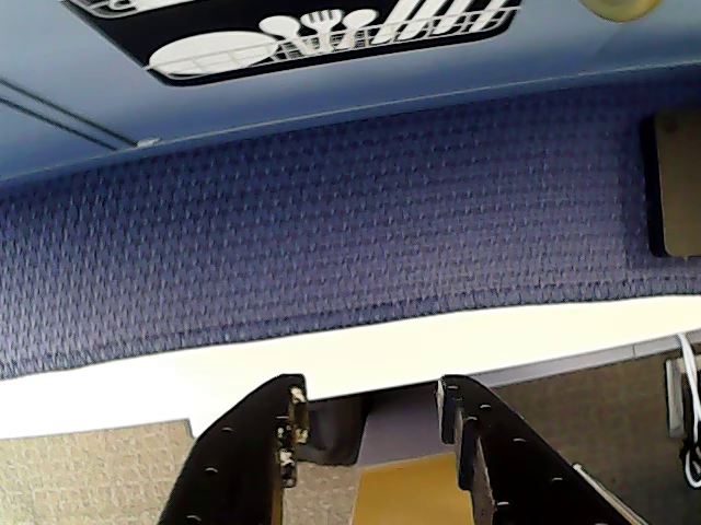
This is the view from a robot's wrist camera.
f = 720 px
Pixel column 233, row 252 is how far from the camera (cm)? About 38.4 centimeters from the camera.
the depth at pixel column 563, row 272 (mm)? About 384 millimeters from the camera.
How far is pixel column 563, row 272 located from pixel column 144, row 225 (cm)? They're about 22.8 centimeters apart.
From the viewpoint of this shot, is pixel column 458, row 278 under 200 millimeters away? no
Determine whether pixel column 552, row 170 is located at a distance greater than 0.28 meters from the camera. yes
